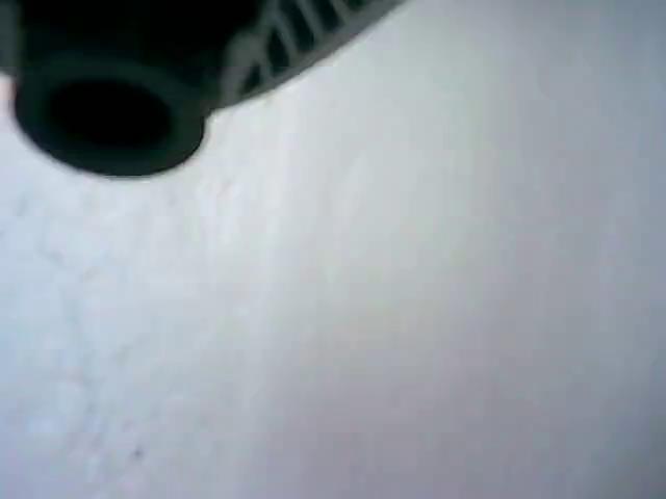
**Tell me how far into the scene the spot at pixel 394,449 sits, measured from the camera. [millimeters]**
~259 mm.

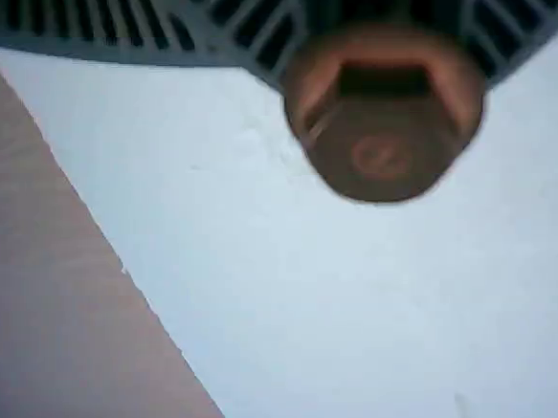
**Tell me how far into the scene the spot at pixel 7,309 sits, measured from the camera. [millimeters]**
~164 mm.

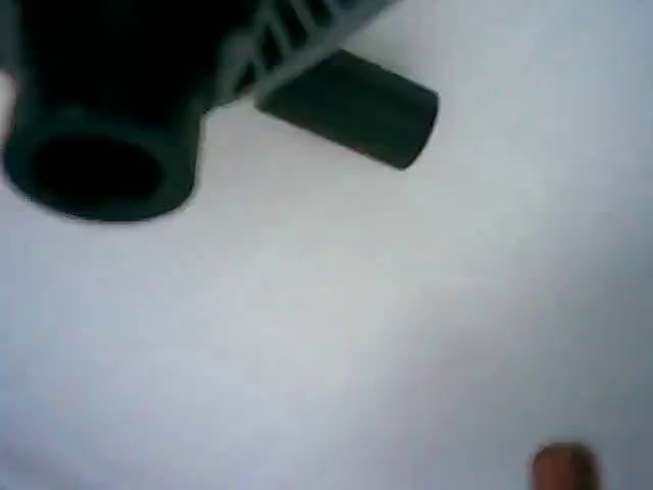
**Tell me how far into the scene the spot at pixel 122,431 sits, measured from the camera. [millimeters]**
~202 mm.

